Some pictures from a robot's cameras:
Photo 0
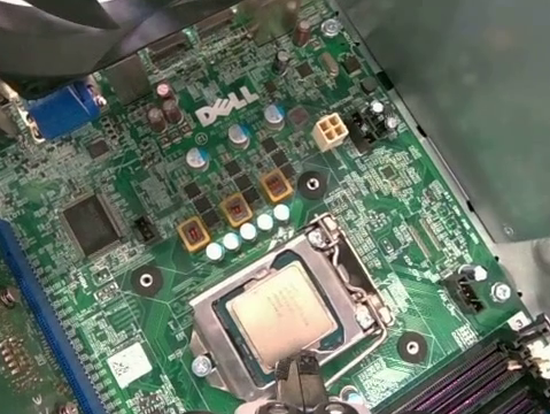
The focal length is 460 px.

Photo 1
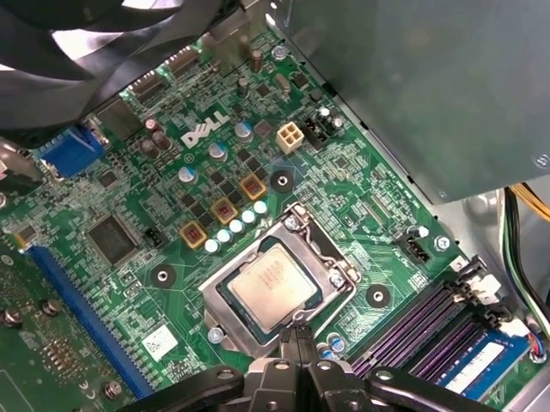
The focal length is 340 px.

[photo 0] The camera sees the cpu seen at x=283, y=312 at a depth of 0.173 m.
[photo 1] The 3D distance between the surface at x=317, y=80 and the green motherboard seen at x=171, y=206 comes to 0.109 m.
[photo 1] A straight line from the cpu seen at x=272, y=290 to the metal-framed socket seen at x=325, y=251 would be 0.033 m long.
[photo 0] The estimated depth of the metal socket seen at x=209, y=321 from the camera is 0.172 m.
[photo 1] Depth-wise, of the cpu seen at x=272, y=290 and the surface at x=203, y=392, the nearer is the surface at x=203, y=392.
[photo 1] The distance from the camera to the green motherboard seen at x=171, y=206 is 0.172 m.
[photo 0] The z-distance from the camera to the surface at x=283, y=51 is 0.185 m.
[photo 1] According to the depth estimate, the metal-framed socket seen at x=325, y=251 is 0.171 m from the camera.
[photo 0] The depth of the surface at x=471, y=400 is 0.174 m.
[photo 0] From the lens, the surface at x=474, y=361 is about 0.176 m away.
